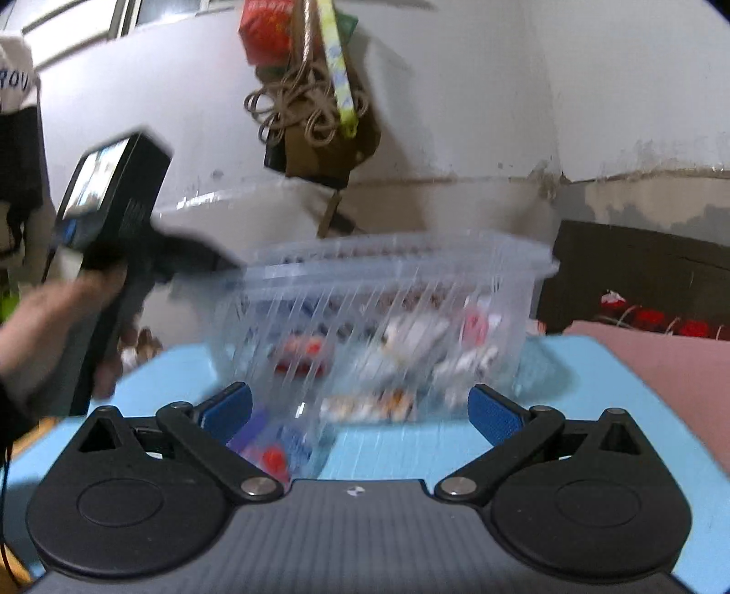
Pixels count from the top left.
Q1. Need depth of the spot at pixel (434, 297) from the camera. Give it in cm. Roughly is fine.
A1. 20 cm.

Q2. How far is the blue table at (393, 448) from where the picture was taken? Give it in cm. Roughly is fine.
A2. 22 cm.

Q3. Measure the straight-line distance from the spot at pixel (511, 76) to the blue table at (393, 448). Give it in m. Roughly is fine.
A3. 1.28 m.

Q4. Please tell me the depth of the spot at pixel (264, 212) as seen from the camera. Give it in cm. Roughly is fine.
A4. 93 cm.

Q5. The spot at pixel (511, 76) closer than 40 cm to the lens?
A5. No.

